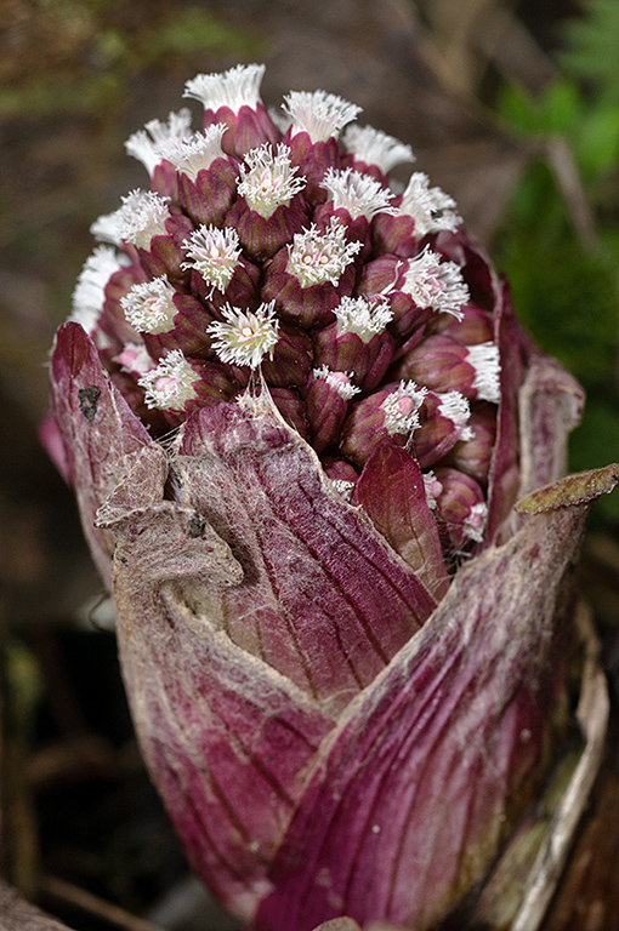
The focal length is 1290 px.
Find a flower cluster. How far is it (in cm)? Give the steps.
Position in the image: (301, 291)
Edge pixels: (126, 146), (490, 447)
Size in pixels = sqrt((490 - 126)**2 + (447 - 146)**2) = 472 px
Actual size ~ 4.9 cm
Depth = focal length * actual size / size in pixels = 1290 * 4.9 / 472 = 13.4 cm
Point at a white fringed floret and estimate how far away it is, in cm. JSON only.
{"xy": [95, 286], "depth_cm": 14.2}
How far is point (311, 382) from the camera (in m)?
0.129
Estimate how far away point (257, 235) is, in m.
0.130
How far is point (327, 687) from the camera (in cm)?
13.7
